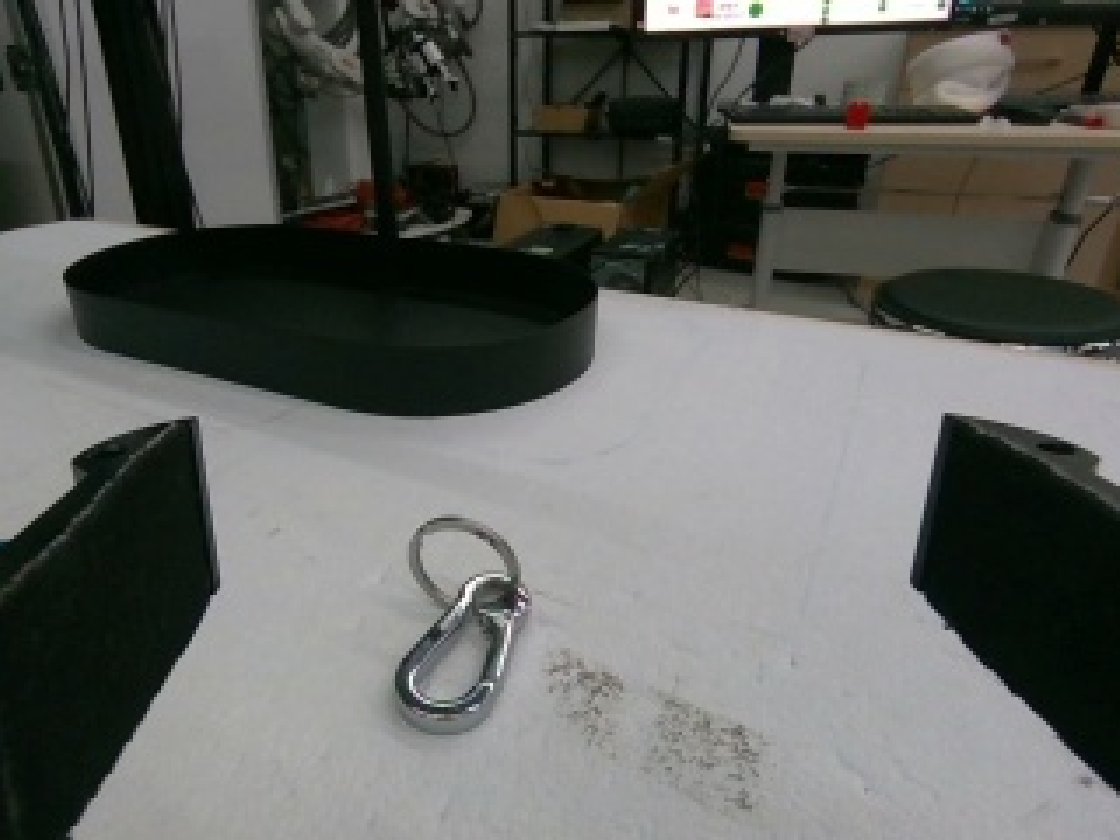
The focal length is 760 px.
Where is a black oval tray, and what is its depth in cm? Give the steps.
Pixel: (414, 327)
Edge pixels: (69, 291), (591, 347)
Size in the image = sqrt((591 - 69)^2 + (347 - 291)^2) = 525 px
Real size: about 25.4 cm
Depth = focal length * real size / size in the image = 760 * 25.4 / 525 = 36.8 cm
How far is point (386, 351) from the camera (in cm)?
29.5
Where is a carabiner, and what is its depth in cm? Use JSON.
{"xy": [491, 603], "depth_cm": 19.3}
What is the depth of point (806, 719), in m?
0.165
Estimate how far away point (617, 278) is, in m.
1.795
